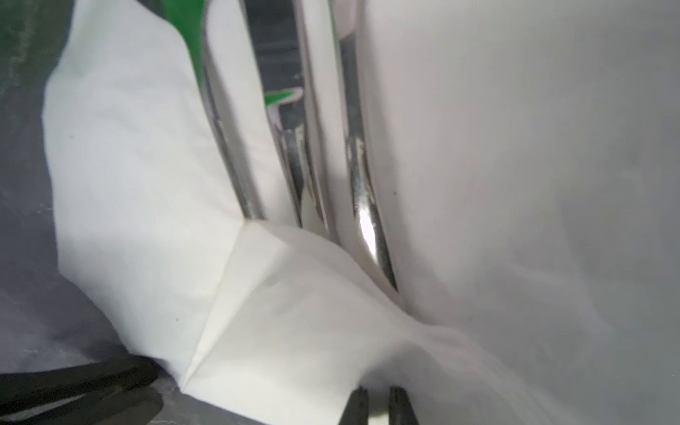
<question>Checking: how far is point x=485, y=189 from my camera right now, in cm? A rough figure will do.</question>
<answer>7 centimeters</answer>
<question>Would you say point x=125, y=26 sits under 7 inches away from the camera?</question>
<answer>yep</answer>
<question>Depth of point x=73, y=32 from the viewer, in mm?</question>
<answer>107 millimeters</answer>
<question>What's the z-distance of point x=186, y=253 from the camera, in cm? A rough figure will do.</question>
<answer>11 centimeters</answer>
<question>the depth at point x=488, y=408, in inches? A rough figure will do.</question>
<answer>3 inches</answer>
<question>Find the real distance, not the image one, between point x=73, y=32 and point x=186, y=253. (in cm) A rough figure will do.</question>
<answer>7 centimeters</answer>
